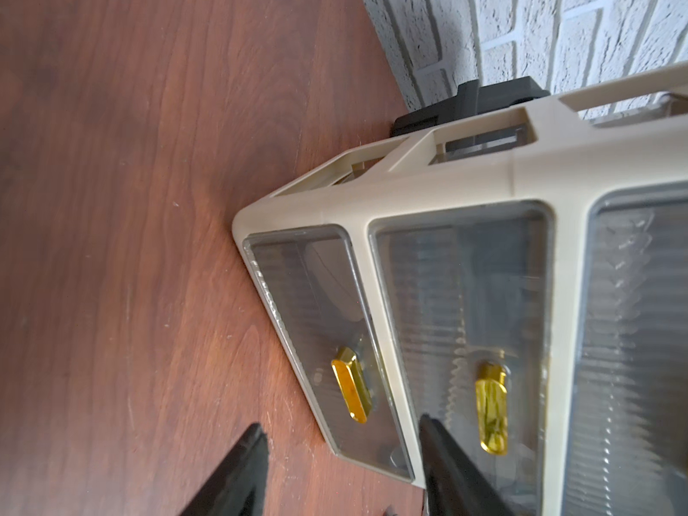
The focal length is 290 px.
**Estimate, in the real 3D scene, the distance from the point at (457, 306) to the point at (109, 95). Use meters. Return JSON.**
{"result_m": 0.17}

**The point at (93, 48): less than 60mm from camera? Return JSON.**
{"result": false}

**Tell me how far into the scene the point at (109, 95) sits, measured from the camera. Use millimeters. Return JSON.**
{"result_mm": 121}

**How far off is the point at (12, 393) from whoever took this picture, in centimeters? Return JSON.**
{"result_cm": 9}

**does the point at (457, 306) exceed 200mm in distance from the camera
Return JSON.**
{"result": false}

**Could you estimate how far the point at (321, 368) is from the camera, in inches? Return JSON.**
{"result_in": 7}

